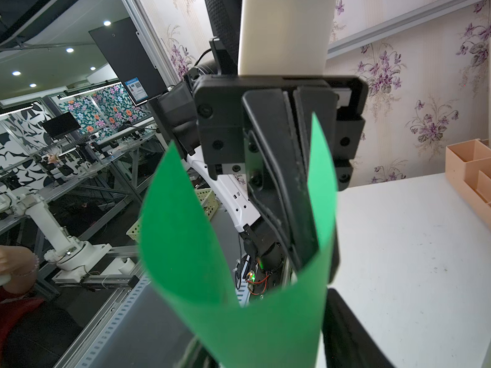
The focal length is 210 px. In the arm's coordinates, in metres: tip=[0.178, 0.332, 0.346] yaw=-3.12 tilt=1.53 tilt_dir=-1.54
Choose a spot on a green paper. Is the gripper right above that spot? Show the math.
Green paper: at (214, 306)
Where the gripper would land: below the picture
Gap right in the picture ~ 0.005 m
Gap up in the picture ~ -0.034 m, after correcting for the viewing angle (in raw pixels, the point is above the landing spot)
Picture right, in the arm's axes = (cos(yaw), sin(yaw)) = (cos(-3.12), sin(-3.12)) = (-1.000, -0.022)
Picture up, in the arm's axes = (-sin(yaw), cos(yaw)) = (0.022, -1.000)
Move = gap right * picture right + gap up * picture up = 0.005 * (-1.000, -0.022) + (-0.034) * (0.022, -1.000) = (-0.006, 0.034) m
New position = tip + move = (0.178, 0.332) + (-0.006, 0.034) = (0.172, 0.366) m
Distance to move = sqrt((-0.006)**2 + 0.034**2) = 0.035 m
Lined up (within 0.02 m)? 0.035 >= 0.02, so no
